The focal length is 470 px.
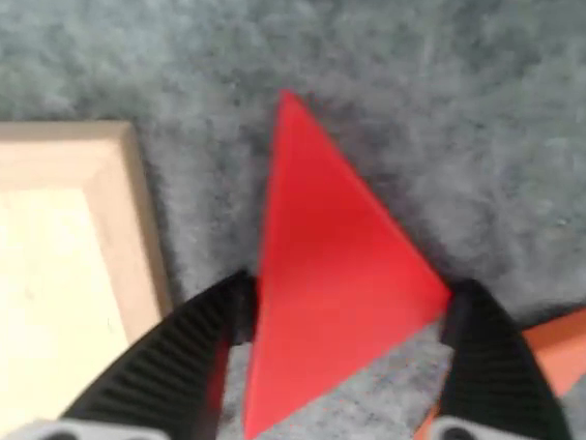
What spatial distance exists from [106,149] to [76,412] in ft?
0.149

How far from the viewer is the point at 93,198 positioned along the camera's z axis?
0.093m

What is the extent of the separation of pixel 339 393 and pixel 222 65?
102 millimetres

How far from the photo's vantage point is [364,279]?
109 mm

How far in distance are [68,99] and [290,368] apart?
83 millimetres

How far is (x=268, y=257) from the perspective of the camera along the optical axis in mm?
105

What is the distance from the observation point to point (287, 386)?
12.9 centimetres

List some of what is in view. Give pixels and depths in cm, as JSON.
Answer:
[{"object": "red triangle", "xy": [321, 261], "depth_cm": 10.5}]

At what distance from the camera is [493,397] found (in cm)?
8.4

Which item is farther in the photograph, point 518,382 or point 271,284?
point 271,284

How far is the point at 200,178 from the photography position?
98 mm

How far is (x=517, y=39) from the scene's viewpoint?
0.269ft

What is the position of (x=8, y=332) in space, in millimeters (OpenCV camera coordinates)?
(-73, 29, 123)

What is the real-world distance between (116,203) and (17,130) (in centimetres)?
2.2

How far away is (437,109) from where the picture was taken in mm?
89

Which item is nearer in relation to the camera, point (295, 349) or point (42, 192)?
point (42, 192)

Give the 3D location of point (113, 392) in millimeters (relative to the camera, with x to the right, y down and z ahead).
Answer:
(-31, 30, 83)
